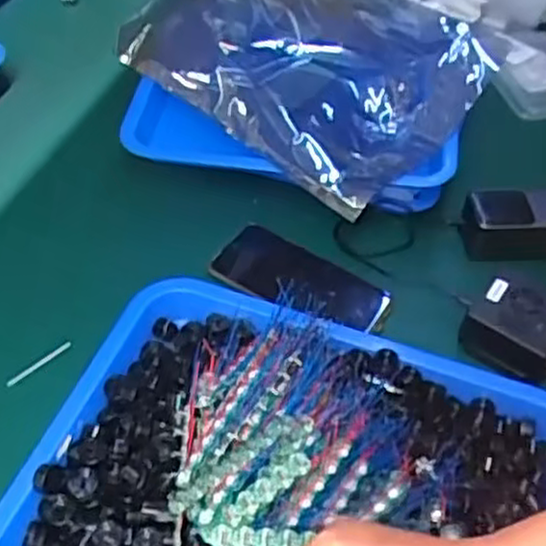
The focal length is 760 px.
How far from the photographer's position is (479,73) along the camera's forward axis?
0.743m

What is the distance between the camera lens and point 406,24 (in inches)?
30.04

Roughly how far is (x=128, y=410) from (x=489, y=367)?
319mm

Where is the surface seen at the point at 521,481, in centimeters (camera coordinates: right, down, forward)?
(18.7, 15.7, 57.7)

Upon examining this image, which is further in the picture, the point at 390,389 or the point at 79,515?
the point at 390,389

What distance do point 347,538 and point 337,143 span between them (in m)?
0.462

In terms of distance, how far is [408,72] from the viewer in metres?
0.745

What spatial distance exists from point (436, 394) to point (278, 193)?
27.4 centimetres

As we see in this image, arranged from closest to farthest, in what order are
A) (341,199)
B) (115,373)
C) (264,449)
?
(264,449), (115,373), (341,199)

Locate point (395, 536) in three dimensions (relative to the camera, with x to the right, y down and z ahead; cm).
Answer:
(5.3, 11.5, 33.7)

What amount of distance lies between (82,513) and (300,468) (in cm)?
16.0

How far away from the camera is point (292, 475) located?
1.682 feet

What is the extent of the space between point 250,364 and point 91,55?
0.419 meters

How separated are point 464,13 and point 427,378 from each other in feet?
1.761

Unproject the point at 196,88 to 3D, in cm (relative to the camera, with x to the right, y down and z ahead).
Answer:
(-7.7, -18.8, 76.2)

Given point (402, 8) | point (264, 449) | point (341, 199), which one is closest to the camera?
point (264, 449)

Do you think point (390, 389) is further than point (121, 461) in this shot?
Yes

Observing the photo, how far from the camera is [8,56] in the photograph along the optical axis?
0.806m

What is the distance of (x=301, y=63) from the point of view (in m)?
0.743

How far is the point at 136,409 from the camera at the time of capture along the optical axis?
23.20 inches

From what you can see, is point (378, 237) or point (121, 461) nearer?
point (121, 461)

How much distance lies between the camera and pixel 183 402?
1.850 ft

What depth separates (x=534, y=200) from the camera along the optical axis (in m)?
0.725
